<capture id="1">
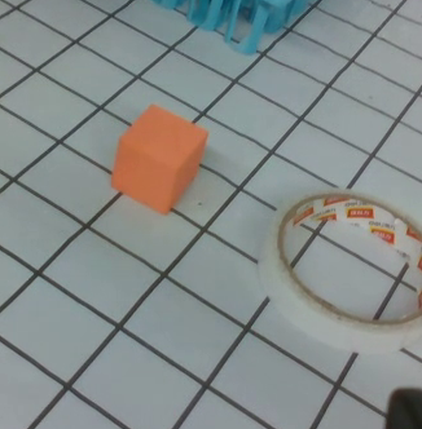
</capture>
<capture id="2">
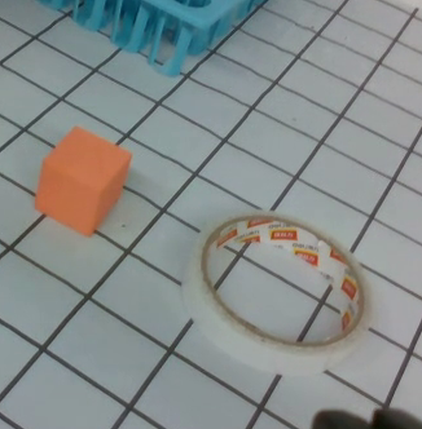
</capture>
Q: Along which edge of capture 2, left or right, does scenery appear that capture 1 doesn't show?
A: Right.
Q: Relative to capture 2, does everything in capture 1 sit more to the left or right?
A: Right.
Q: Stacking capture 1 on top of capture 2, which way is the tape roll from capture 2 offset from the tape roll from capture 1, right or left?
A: Left.
